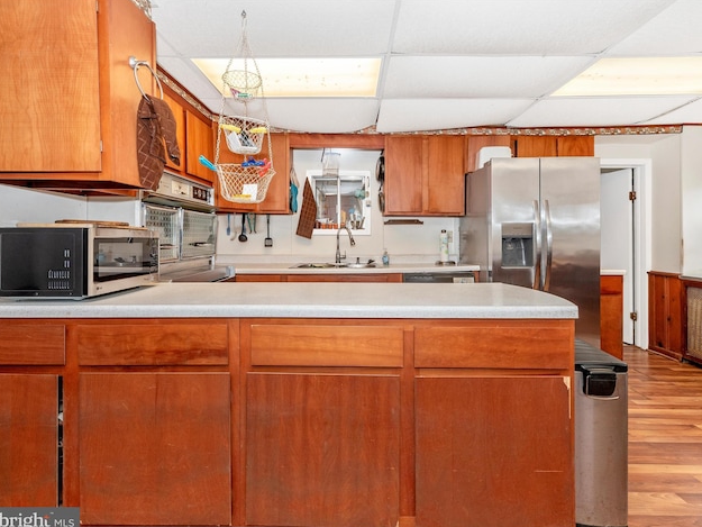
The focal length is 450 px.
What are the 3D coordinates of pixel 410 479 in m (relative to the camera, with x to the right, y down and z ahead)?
(0.21, 0.75, 1.58)

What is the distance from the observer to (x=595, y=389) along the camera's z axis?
1638 mm

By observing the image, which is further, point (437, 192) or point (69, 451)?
point (437, 192)

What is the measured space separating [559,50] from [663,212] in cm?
270

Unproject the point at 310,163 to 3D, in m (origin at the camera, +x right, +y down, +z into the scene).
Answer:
(-0.40, -0.98, 4.47)

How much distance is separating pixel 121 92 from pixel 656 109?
382 centimetres

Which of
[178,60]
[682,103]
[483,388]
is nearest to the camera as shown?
[483,388]

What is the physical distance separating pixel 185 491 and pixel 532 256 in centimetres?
288

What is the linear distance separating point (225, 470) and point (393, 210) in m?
2.98

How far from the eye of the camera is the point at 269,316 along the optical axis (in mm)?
1570

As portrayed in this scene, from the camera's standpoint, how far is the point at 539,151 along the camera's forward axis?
4.14 m

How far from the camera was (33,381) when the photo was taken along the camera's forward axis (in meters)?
1.57

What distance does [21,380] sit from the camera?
1.57m

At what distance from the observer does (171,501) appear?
5.17 feet

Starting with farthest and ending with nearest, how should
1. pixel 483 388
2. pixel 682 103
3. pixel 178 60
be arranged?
pixel 682 103, pixel 178 60, pixel 483 388

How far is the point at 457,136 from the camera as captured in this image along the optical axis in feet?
13.5

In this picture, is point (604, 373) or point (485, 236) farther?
point (485, 236)

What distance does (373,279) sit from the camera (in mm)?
3774

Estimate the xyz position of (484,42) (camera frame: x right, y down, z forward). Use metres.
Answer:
(0.71, -1.17, 2.42)

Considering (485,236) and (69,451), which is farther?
(485,236)

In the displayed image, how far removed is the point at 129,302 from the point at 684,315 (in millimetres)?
4478

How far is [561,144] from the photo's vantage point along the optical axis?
162 inches

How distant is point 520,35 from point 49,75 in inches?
84.7
